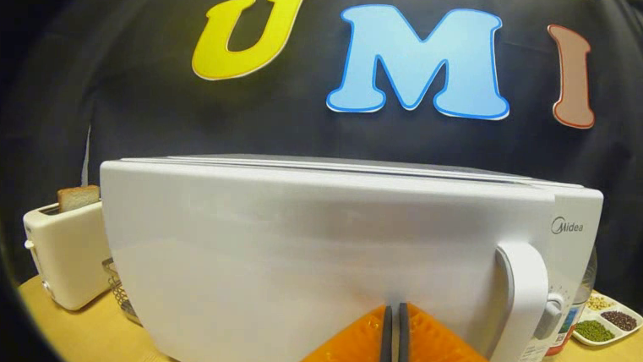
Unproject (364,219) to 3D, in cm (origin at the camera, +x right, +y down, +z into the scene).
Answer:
(2.0, 2.1, 13.1)

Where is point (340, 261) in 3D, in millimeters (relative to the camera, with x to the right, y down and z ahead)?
(8, 47, 135)

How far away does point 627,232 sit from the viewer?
0.34 m

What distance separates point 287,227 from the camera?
0.455 feet

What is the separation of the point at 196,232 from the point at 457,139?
1.498ft

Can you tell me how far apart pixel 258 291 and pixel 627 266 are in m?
0.81

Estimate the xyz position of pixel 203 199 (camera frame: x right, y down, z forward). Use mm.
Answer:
(-68, 10, 148)

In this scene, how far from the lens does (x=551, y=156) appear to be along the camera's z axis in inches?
16.32

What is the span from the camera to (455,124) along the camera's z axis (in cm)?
45.3

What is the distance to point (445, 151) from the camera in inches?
18.20

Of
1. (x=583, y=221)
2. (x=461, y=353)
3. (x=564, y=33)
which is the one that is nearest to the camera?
(x=461, y=353)

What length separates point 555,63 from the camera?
0.39 meters

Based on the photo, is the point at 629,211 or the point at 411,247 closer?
the point at 411,247

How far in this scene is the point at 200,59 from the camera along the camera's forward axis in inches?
23.17

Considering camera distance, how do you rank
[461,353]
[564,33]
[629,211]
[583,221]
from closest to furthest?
[461,353], [583,221], [629,211], [564,33]

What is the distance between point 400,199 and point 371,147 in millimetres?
384

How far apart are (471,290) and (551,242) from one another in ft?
0.21

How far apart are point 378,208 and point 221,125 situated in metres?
0.54

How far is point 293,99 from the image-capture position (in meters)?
0.54

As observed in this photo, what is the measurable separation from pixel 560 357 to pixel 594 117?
57.9cm

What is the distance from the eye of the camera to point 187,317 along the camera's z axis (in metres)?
0.17

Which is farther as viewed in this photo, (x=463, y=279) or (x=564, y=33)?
(x=564, y=33)

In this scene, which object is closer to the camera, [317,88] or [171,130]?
[317,88]
